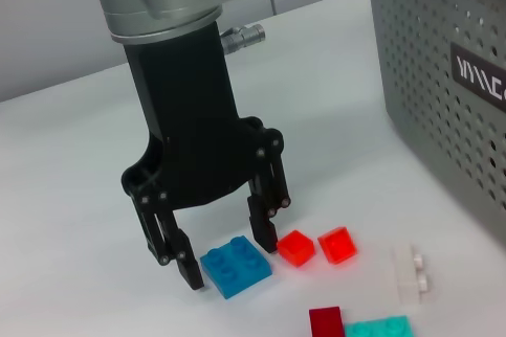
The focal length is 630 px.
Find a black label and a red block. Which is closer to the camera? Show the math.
Black label: pixel (495, 84), depth ≈ 29.0 cm
Red block: pixel (336, 243), depth ≈ 36.3 cm
Comparison: 29.0 < 36.3
Answer: black label
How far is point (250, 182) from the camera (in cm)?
36.2
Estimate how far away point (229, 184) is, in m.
0.336
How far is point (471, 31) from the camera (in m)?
0.293
